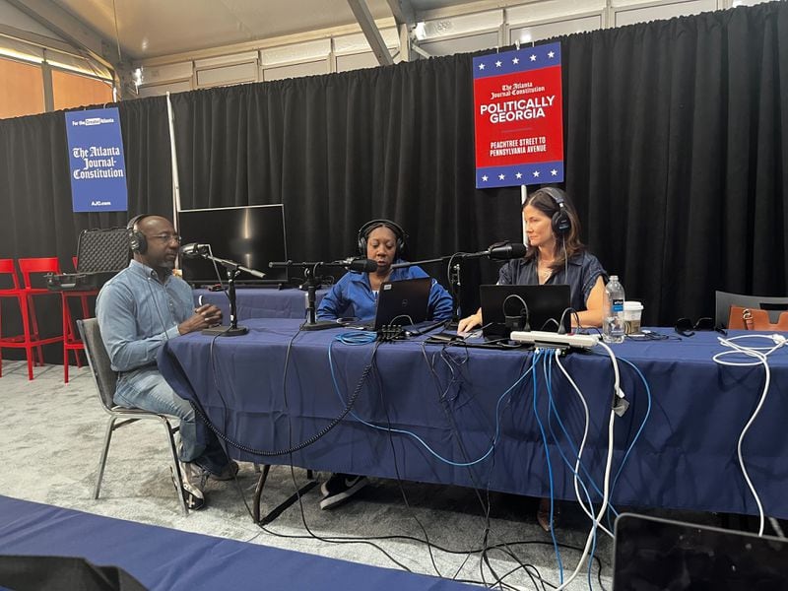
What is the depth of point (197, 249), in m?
2.16
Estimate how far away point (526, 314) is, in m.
1.75
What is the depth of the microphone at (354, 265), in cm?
202.5
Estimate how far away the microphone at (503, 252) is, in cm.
186.3
